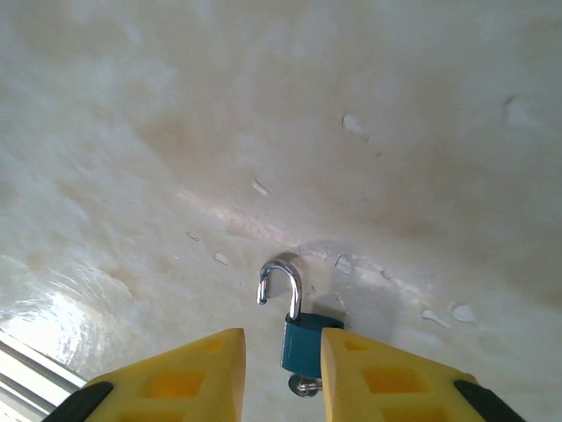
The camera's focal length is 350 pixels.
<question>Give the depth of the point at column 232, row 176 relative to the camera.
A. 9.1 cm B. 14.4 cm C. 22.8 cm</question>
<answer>B.</answer>
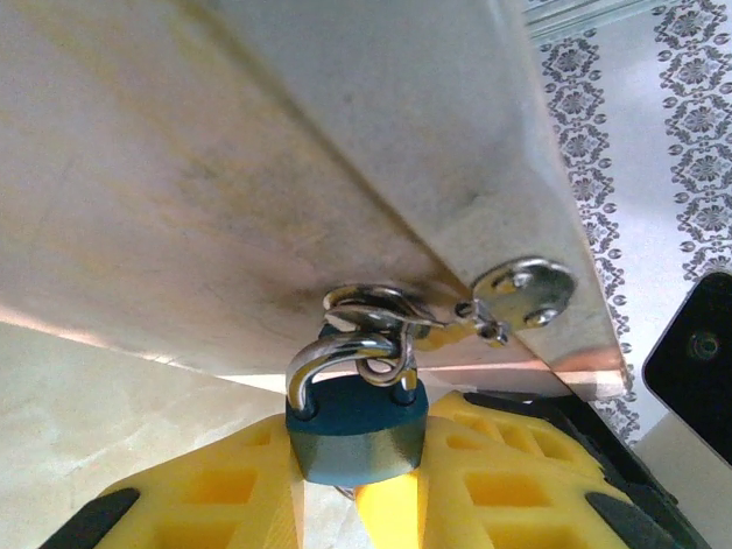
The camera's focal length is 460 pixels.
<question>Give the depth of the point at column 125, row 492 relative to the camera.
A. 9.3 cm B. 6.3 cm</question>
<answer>B.</answer>
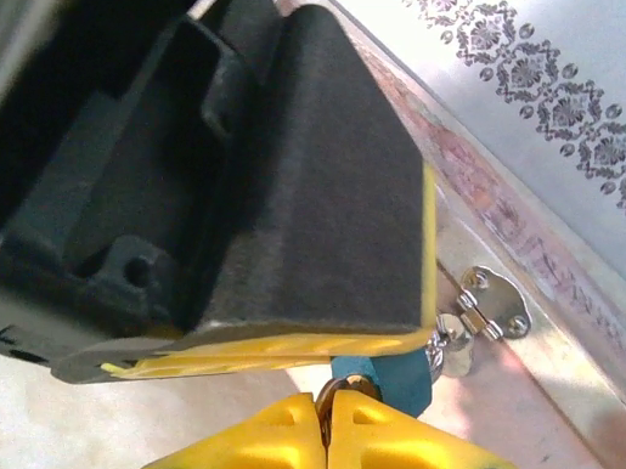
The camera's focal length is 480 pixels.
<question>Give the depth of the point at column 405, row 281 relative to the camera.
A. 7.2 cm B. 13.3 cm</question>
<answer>A.</answer>
